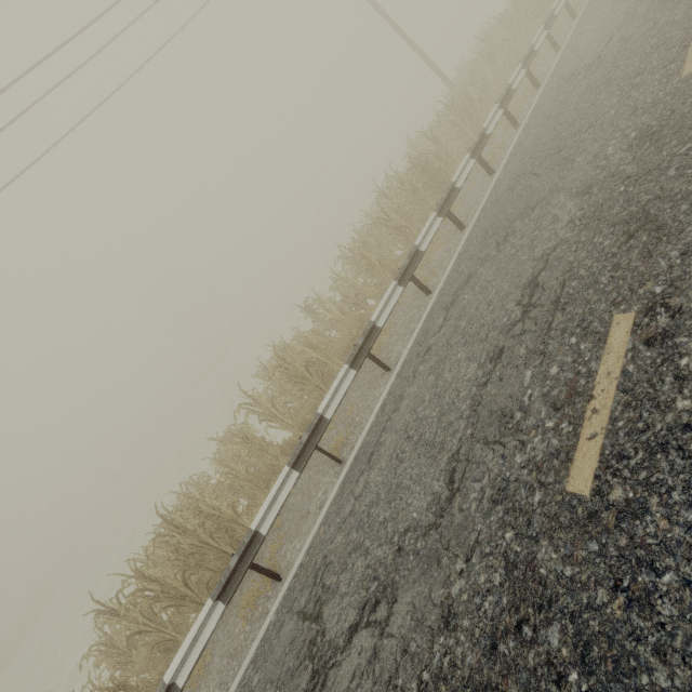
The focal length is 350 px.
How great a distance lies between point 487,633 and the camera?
257cm

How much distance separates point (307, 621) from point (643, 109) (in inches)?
325

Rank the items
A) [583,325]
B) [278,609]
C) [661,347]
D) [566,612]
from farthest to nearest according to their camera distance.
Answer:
[278,609] > [583,325] > [661,347] > [566,612]

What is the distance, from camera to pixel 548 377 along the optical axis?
349 centimetres

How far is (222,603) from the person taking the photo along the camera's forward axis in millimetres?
4953

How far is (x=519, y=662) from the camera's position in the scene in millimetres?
2311

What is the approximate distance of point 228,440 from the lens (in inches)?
376

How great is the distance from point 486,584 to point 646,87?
7.20 metres

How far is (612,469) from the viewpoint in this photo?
2557mm

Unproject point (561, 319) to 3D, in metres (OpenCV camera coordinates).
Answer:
(2.38, -0.29, 3.81)

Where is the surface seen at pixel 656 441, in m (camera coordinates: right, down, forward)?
(2.20, 0.68, 2.45)

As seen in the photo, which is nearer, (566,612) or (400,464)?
(566,612)

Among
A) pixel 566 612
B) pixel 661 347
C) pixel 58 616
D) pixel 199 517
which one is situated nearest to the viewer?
pixel 566 612

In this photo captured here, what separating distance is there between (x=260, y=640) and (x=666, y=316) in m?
6.14

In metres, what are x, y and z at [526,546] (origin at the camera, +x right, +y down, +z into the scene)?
(1.41, 1.57, 2.71)

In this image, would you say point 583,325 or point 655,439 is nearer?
point 655,439

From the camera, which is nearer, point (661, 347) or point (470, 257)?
point (661, 347)

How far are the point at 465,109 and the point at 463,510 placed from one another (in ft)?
43.4

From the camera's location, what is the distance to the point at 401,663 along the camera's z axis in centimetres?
294

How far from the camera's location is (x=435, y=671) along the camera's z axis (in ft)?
8.83

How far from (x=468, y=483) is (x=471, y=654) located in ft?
4.36
